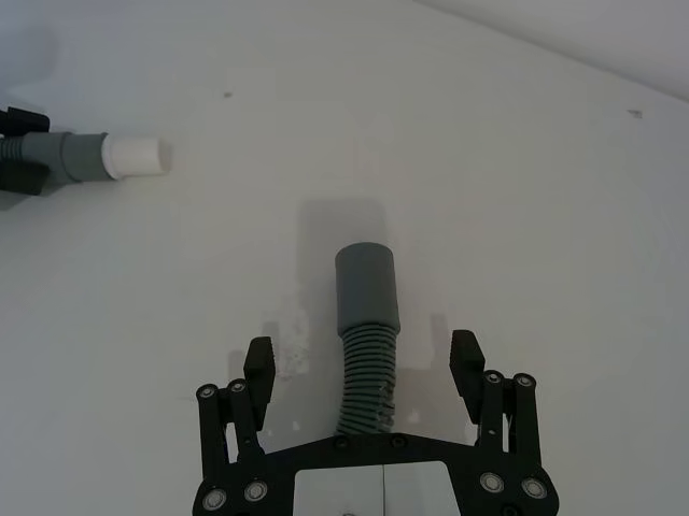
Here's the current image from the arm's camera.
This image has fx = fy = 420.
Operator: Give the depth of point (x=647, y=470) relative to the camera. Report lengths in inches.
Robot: 7.2 inches.
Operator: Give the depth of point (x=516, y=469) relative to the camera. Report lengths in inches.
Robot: 4.1 inches.
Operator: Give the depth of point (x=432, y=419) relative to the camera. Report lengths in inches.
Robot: 7.4 inches.
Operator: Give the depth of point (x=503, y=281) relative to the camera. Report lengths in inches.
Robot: 8.5 inches.
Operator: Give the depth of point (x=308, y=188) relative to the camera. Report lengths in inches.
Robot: 9.2 inches.
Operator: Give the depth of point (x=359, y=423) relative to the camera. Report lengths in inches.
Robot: 6.0 inches.
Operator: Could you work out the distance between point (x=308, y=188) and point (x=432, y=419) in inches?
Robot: 5.2 inches.
